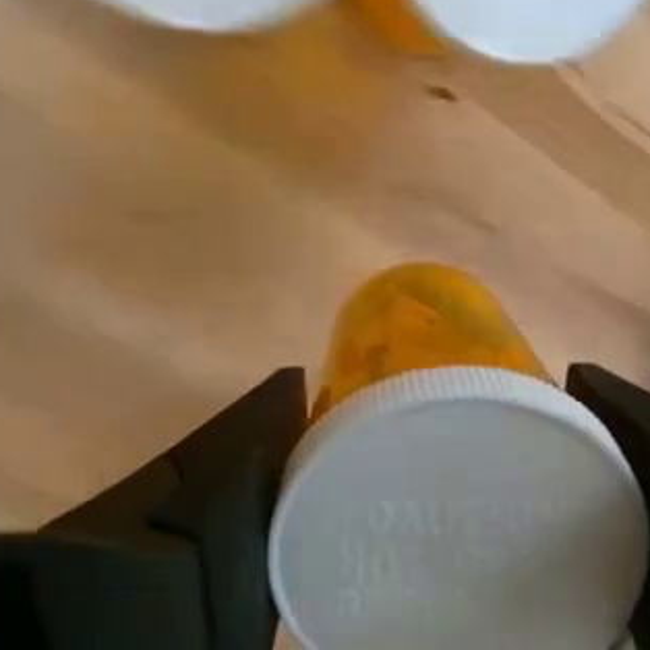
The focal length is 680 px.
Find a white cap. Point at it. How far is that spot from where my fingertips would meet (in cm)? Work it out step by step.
Where the fingertips would meet: at (447, 392), depth ≈ 10.9 cm
White cap: at (462, 522), depth ≈ 7.4 cm
Ahead = object depth - fingertip depth = 7.4 - 10.9 = -3.5 cm
Right of the fingertips ≈ -0.2 cm
Down from the fingertips ≈ 0.9 cm
Straight-line distance = √(ahead² + right² + down²) = √((-3.5)² + (-0.2)² + 0.9²) = 3.6 cm
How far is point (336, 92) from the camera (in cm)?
16.7
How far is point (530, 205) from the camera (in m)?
0.187
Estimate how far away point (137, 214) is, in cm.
16.6
